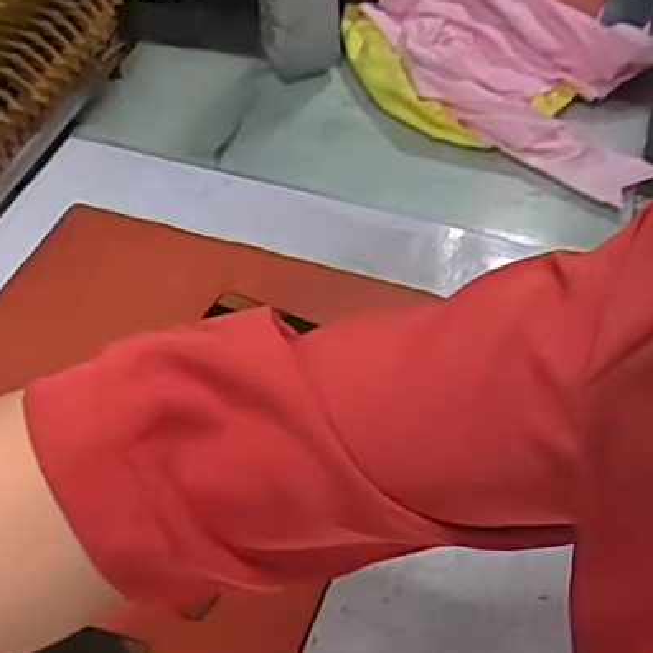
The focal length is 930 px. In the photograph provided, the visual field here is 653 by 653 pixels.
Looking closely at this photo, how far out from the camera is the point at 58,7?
0.63 meters

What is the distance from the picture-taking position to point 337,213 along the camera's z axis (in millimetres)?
638

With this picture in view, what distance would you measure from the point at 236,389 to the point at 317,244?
0.36 m

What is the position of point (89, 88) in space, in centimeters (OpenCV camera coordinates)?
(-17.9, -18.1, 69.9)

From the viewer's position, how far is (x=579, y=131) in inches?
26.93

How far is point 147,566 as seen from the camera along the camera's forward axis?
294 millimetres

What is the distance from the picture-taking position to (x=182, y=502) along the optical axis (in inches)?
11.32

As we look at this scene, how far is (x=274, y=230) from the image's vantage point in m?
0.64

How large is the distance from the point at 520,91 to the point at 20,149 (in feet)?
1.21

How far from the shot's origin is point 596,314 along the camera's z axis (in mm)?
239

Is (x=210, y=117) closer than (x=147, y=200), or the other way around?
(x=147, y=200)

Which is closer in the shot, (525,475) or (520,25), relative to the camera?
(525,475)

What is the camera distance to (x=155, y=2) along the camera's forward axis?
83.7 centimetres

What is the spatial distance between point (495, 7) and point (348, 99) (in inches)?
5.81

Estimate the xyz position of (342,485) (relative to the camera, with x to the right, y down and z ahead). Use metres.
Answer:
(0.005, 0.046, 0.268)

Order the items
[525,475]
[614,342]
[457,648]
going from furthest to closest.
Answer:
[457,648]
[525,475]
[614,342]

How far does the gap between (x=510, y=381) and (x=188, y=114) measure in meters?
0.63

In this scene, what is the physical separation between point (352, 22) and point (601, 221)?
0.28 metres

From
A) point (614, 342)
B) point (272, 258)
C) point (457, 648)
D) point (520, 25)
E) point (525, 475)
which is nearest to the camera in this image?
point (614, 342)

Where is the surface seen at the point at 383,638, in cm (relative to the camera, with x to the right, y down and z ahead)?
(2.7, 14.9, 44.1)

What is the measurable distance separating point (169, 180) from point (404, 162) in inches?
6.75

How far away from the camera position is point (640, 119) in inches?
28.07

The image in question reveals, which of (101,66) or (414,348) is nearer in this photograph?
(414,348)
